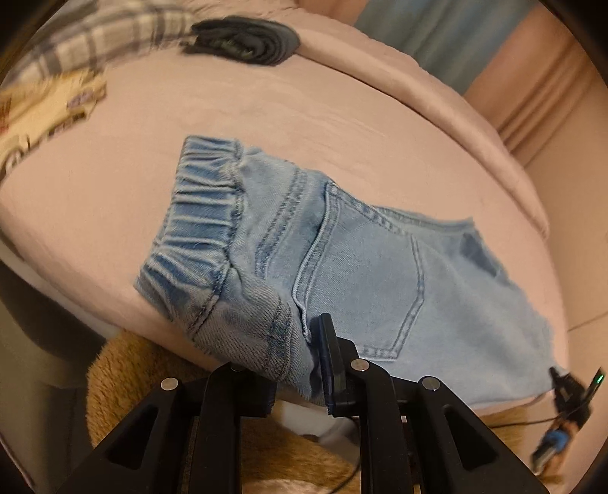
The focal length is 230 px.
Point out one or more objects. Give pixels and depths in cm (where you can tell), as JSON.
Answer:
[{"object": "bed", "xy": [266, 114], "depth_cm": 24.8}, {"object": "jeans", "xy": [365, 266]}]

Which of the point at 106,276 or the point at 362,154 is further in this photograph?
the point at 362,154

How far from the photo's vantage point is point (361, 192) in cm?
23.0

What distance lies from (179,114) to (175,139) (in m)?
0.053

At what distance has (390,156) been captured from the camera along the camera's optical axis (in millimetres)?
299

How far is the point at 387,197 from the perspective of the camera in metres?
0.244

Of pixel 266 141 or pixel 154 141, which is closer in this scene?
pixel 154 141

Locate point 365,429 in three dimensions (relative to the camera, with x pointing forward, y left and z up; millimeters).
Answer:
(50, -17, -46)

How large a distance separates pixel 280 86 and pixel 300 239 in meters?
0.319

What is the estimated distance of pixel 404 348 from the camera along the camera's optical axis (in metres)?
0.145

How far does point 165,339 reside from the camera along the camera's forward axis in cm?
11.8

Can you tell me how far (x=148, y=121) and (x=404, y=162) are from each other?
0.345 m

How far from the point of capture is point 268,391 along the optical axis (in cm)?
7.0

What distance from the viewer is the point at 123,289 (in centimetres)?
11.5

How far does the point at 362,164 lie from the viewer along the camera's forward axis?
0.258m

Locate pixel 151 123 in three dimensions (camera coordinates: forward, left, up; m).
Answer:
(0.181, 0.162, 0.146)

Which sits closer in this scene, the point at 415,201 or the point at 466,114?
the point at 415,201

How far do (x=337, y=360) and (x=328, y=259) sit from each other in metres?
0.075
